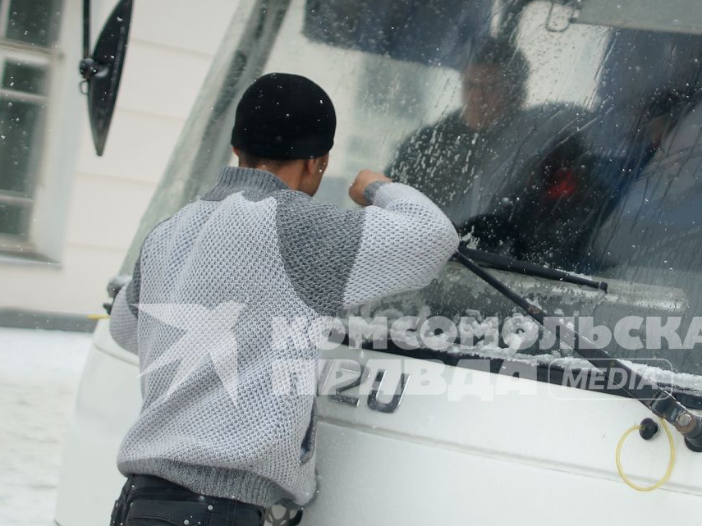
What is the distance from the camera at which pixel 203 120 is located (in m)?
3.63

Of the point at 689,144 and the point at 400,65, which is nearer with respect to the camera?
the point at 689,144

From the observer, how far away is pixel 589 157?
103 inches

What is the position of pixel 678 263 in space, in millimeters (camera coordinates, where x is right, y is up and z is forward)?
(610, -1, 2411)

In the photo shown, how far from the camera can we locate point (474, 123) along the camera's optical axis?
9.35 feet

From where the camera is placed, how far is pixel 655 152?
99.8 inches

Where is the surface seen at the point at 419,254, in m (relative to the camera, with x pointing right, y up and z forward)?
(0.13, 0.02, 2.53)

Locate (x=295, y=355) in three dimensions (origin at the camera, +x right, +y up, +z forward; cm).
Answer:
(-11, -18, 256)

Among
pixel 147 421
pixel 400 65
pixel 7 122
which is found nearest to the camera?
pixel 147 421

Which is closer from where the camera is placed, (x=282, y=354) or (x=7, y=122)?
(x=282, y=354)

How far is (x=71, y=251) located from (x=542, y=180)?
29.5 feet

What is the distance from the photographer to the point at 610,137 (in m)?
2.60

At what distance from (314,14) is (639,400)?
5.27 feet

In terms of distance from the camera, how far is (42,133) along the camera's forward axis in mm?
11441

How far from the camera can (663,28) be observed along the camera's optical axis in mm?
2623

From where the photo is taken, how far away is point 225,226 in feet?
8.55

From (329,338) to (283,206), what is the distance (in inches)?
12.8

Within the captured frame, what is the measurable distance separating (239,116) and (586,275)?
32.1 inches

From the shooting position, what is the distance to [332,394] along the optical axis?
270cm

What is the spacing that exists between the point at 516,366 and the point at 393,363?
298 mm

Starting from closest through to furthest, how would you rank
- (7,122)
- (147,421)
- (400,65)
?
(147,421) < (400,65) < (7,122)

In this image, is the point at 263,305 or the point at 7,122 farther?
the point at 7,122

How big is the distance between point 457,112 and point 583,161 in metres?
0.38
